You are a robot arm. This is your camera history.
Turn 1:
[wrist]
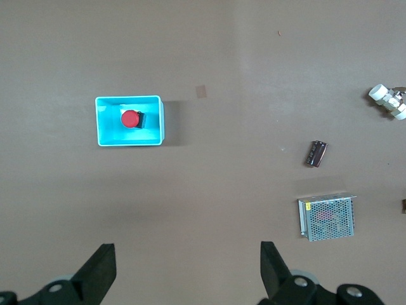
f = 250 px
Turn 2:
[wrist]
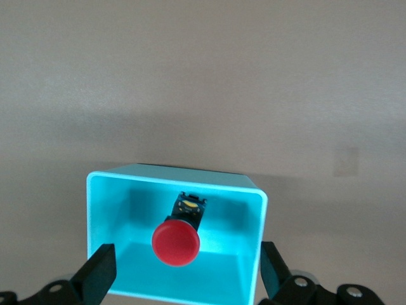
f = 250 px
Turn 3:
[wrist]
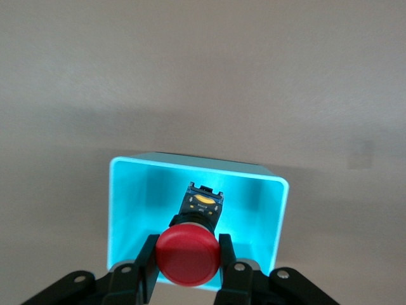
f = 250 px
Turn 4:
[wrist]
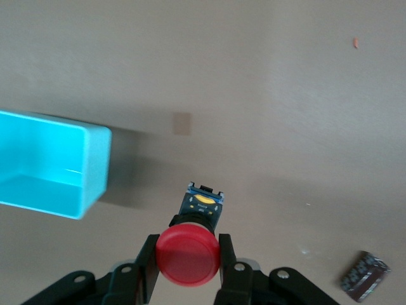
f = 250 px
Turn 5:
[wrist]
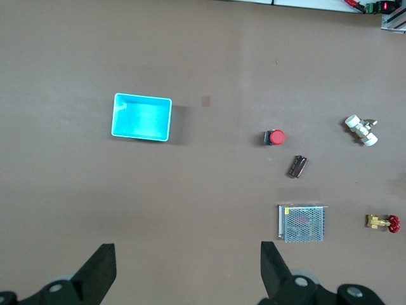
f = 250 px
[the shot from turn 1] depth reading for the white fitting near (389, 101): 56 cm
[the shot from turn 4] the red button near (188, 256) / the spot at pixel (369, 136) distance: 29 cm
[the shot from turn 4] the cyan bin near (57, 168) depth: 35 cm
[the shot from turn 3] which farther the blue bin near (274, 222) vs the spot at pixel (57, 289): the blue bin near (274, 222)
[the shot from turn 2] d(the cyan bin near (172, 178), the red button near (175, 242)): 5 cm
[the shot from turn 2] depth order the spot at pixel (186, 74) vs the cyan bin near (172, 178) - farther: the spot at pixel (186, 74)
